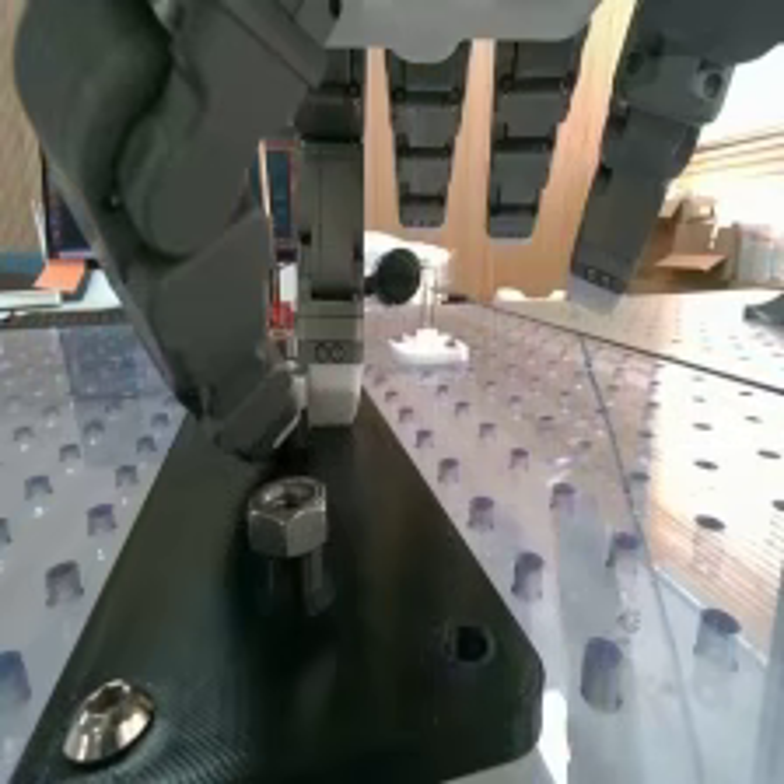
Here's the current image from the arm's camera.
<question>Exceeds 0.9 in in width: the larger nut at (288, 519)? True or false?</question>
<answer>False</answer>
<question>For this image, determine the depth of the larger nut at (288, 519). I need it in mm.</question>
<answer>About 76 mm</answer>
